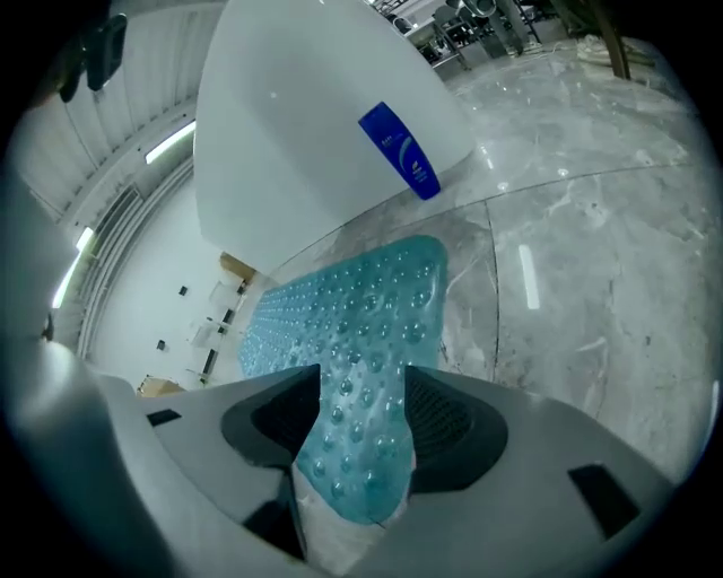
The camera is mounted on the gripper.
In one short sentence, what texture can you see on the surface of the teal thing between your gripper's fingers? It is covered in rows of raised, rounded bumps.
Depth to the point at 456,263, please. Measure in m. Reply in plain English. The point at 456,263 sits about 0.179 meters away.
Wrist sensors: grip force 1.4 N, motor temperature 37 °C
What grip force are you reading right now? 1.4 N
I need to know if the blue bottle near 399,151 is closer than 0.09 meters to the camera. no
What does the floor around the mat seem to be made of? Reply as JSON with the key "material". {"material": "polished stone or marble-look tile"}
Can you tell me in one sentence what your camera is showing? My gripper's two fingers are on either side of a translucent teal mat on a shiny grey floor, with a blue bottle and a large smooth white surface beyond it.
